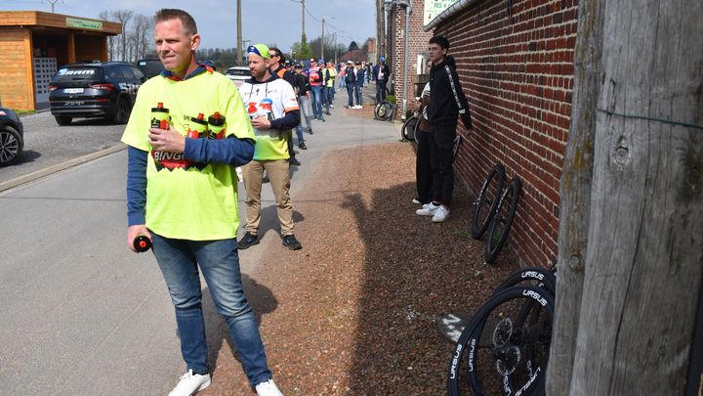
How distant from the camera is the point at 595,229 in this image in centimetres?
156

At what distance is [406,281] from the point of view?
5199 mm

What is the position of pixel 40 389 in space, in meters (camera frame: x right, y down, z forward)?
(-1.86, 1.14, 3.66)

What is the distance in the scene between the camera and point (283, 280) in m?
5.45

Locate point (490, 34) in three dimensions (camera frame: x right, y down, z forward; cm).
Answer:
(160, -188, 706)

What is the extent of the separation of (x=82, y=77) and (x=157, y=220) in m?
16.4

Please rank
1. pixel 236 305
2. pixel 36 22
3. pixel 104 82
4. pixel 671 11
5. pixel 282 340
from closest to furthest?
pixel 671 11 → pixel 236 305 → pixel 282 340 → pixel 104 82 → pixel 36 22

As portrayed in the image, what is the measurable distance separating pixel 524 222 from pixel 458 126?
4.81 metres

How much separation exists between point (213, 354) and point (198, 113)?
67.4 inches

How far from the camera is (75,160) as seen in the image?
1184cm

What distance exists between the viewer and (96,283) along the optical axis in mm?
5434

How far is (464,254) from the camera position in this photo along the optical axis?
5.77 metres

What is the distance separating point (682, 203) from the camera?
1427mm

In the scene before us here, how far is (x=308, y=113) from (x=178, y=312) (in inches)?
552

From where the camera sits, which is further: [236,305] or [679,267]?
[236,305]

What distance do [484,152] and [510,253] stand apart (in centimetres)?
199

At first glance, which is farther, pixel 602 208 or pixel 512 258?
pixel 512 258

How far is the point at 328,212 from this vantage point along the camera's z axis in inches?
316

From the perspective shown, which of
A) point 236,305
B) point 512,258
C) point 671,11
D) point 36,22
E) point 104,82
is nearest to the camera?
point 671,11

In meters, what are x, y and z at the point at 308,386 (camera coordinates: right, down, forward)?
(-0.26, 1.11, 3.62)

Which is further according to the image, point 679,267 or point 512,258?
point 512,258

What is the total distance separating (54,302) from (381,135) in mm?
12761

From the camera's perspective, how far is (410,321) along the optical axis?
4.38 metres
